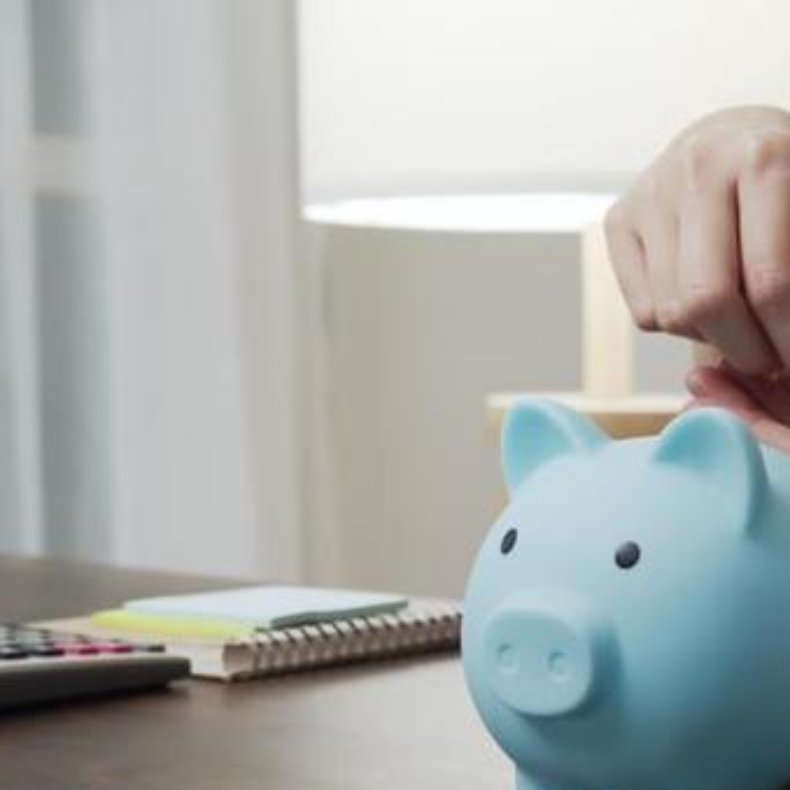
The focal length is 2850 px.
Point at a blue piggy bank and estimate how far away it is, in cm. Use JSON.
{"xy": [674, 625], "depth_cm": 83.3}
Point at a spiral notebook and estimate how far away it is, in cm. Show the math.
Position in the image: (297, 642)
Opposite edges: (36, 623), (460, 632)
Span in pixels = √((460 - 36)² + (632 - 623)²) = 424 px
Physical span ≈ 16.9 cm
Depth = focal length · physical span / span in pixels = 2850 · 16.9 / 424 = 113.6 cm
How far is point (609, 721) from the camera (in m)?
0.840
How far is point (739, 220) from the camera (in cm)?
97.4
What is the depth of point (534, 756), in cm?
85.8
